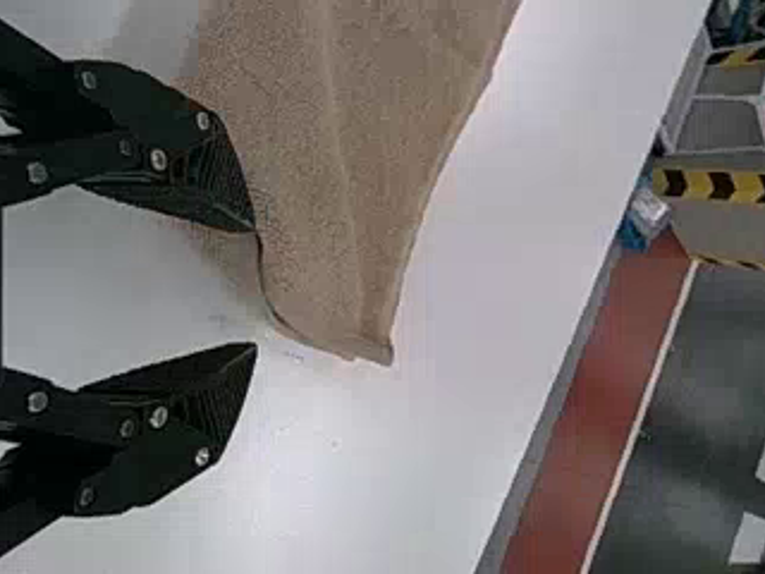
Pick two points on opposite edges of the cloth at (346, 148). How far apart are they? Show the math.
True span ≈ 13.9 cm
Edge pixels: (187, 91), (435, 180)
Apparent span = √((435 − 187)² + (180 − 91)²) = 263 px
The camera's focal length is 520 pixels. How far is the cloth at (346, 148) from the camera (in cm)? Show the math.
Depth = focal length × true span / apparent span = 520 × 13.9 / 263 = 27.5 cm
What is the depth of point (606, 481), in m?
2.70
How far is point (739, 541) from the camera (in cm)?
566.6
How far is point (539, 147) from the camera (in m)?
0.40
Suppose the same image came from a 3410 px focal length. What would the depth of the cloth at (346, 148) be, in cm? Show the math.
Depth = focal length × true span / apparent span = 3410 × 13.9 / 263 = 180.2 cm
